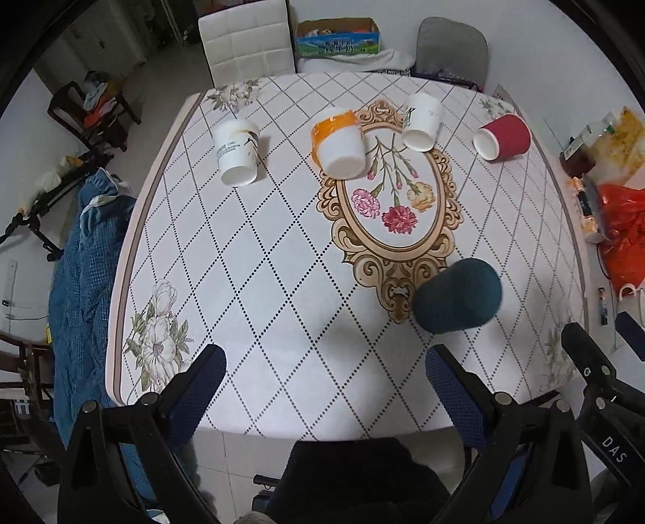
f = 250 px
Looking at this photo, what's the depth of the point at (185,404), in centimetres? ~6.9 cm.
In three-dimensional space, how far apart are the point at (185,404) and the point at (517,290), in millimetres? ~409 mm.
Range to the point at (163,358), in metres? ~0.282 m.
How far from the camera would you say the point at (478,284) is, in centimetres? ~19.1 cm.
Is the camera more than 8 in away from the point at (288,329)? Yes.
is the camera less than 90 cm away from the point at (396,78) Yes.
